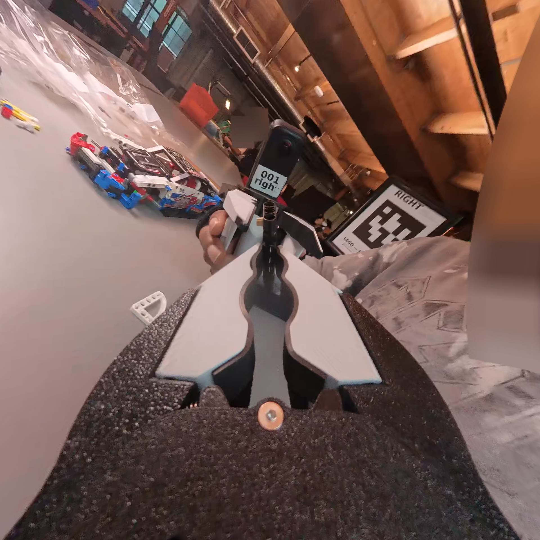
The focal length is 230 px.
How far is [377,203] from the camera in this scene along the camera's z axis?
75.1 centimetres

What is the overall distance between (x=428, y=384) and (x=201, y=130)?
9.852ft

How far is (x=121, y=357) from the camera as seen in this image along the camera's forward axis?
6.9 centimetres

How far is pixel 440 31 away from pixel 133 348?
407.9 cm

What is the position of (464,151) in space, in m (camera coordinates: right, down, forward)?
(3.211, -1.960, 3.746)

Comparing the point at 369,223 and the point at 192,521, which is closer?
the point at 192,521

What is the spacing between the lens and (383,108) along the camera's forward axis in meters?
3.654

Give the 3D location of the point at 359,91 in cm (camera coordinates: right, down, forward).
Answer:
(143.1, -286.9, 364.3)

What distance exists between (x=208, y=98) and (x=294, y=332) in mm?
2996

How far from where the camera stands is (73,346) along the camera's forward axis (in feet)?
0.477

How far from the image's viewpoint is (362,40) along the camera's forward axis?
3.078m

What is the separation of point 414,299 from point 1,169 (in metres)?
0.448

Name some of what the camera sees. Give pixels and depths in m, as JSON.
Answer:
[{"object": "partly built toy car", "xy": [140, 175], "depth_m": 0.307}, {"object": "grey bench", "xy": [72, 263], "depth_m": 0.186}, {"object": "slim black beam", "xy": [268, 233], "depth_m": 0.132}]

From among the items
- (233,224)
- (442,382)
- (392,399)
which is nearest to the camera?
(392,399)

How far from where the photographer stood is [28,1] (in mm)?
382

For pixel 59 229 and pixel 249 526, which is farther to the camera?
pixel 59 229

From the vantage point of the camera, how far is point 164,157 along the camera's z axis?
1.332ft

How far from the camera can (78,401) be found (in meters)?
0.128
